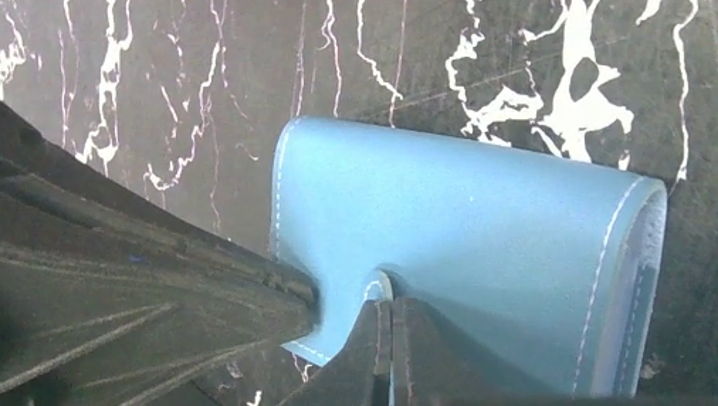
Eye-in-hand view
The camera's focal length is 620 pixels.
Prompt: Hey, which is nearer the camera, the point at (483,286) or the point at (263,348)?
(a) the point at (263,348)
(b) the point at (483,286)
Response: (b) the point at (483,286)

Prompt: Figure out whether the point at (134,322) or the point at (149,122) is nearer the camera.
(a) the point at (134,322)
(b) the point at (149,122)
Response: (a) the point at (134,322)

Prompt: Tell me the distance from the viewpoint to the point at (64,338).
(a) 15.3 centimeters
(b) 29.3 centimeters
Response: (a) 15.3 centimeters

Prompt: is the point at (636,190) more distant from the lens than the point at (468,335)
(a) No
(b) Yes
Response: (a) No

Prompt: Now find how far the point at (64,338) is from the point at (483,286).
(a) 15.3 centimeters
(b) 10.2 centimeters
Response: (b) 10.2 centimeters

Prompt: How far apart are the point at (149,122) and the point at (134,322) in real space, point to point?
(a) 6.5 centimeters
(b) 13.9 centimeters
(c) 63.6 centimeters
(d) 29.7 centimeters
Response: (b) 13.9 centimeters

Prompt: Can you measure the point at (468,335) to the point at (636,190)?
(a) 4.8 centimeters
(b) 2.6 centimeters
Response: (a) 4.8 centimeters

